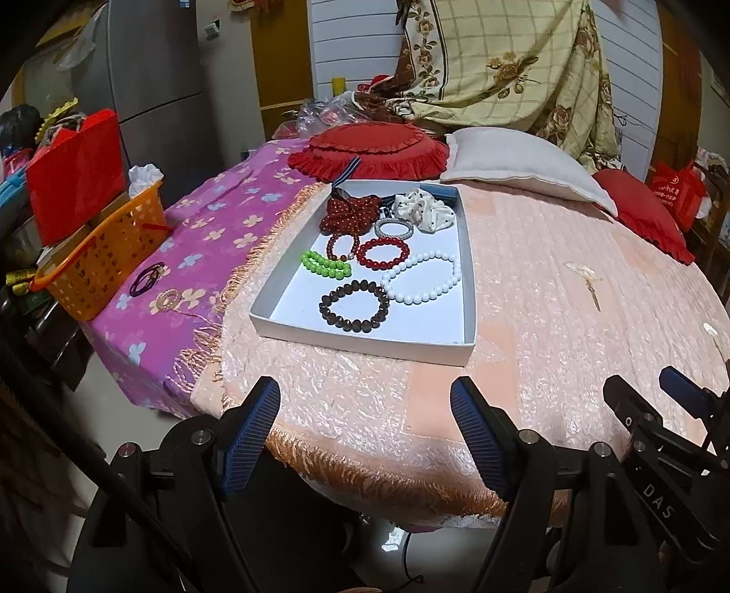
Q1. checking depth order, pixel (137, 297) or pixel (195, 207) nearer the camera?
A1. pixel (137, 297)

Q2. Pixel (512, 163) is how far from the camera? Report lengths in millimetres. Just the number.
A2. 469

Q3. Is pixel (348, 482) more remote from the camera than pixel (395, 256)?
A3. No.

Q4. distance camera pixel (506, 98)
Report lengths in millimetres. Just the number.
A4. 740

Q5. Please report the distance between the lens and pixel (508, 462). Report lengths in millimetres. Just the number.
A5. 62

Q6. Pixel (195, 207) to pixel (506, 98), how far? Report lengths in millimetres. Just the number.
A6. 1096

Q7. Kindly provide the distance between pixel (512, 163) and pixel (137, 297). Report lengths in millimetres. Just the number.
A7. 729

